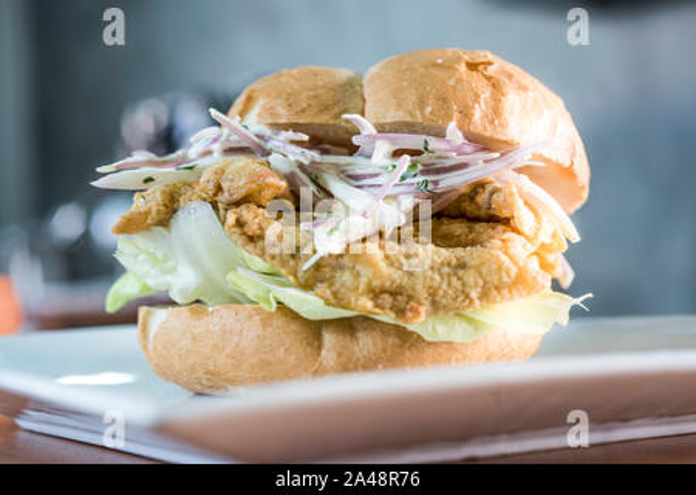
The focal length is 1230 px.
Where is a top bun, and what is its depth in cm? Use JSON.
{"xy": [432, 107], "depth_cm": 31.0}
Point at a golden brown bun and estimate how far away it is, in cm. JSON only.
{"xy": [294, 345], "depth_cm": 30.2}
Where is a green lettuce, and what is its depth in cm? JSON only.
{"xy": [265, 286], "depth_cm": 30.3}
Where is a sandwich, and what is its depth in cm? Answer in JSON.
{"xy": [358, 221], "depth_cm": 30.0}
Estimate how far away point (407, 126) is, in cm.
31.1
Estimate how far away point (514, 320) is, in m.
0.30
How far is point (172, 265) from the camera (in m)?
0.33
